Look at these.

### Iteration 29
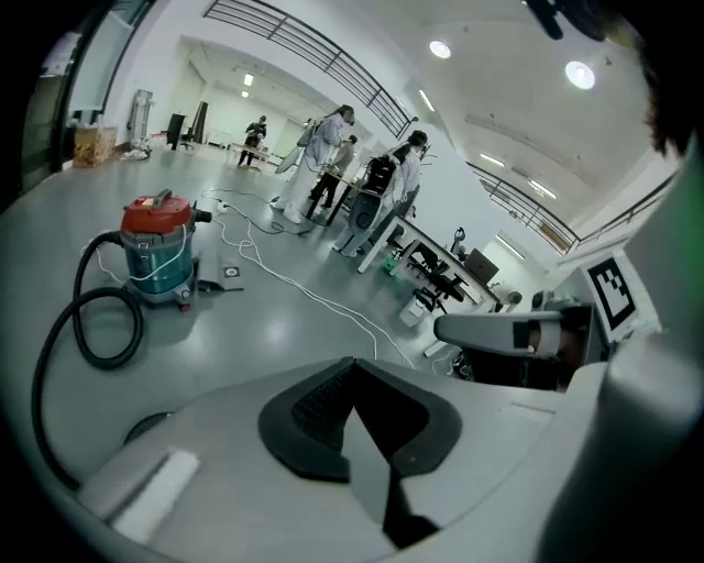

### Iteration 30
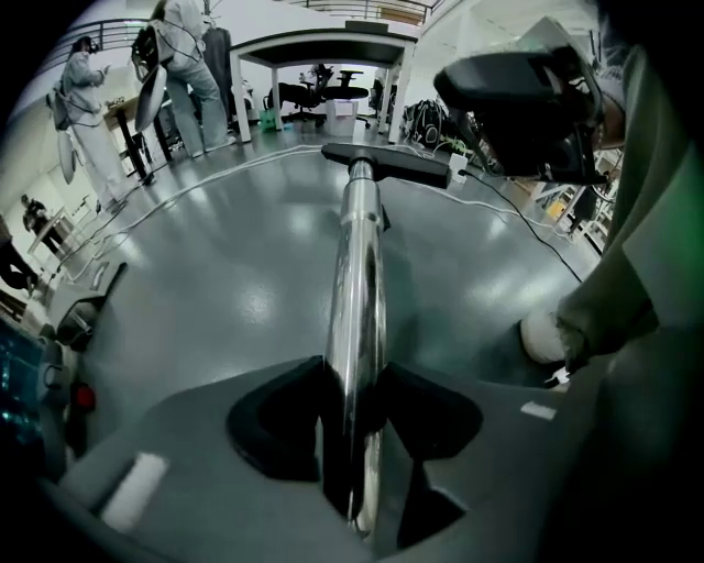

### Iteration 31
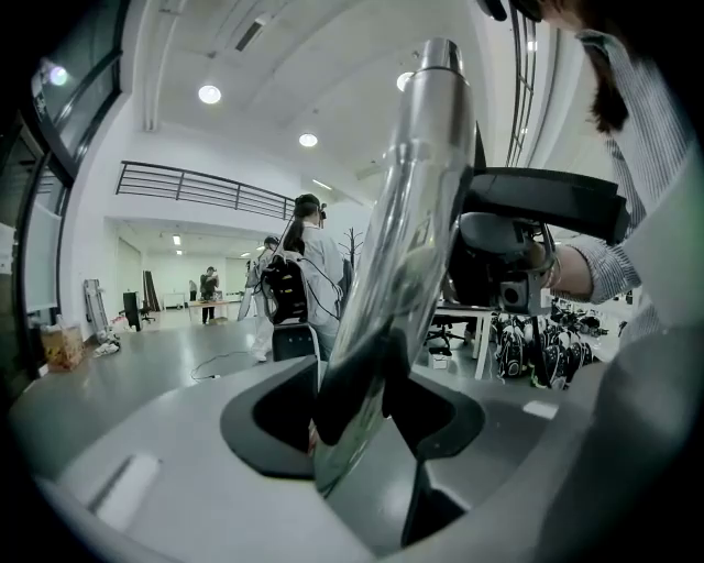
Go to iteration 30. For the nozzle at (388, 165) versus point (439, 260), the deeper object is point (439, 260).
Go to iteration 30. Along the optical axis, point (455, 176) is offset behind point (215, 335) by 0.41 meters.
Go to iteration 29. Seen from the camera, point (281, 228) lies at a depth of 1.69 meters.
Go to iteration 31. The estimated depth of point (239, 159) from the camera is 3.64 meters.
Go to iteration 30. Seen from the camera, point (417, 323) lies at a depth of 0.21 meters.
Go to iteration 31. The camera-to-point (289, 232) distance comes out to 1.01 meters.
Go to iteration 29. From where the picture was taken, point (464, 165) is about 3.04 meters away.
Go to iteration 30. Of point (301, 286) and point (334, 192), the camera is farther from point (334, 192).
